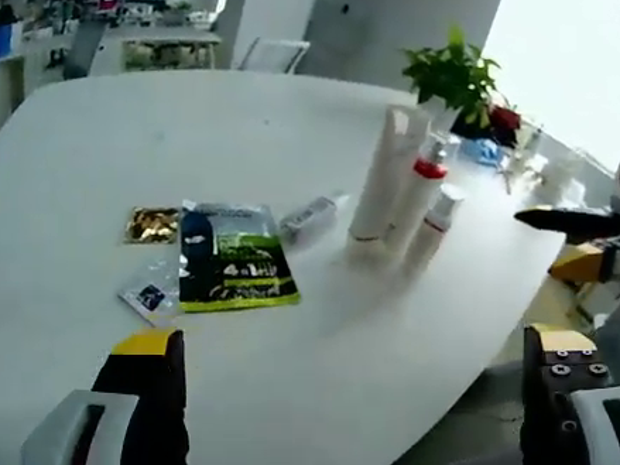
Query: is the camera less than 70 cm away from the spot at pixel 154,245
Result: yes
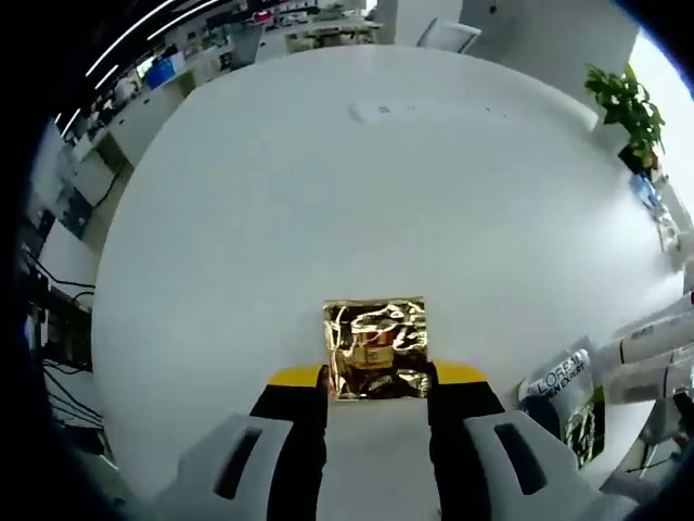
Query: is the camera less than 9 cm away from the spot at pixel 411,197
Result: no
